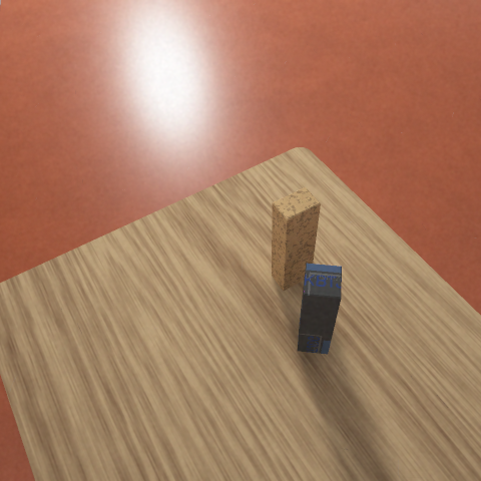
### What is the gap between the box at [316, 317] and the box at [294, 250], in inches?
1.3 in

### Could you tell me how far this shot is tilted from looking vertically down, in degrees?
37°

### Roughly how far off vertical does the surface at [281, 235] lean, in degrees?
0°

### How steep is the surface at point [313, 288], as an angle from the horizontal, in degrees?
0°

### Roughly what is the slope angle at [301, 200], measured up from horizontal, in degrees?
0°

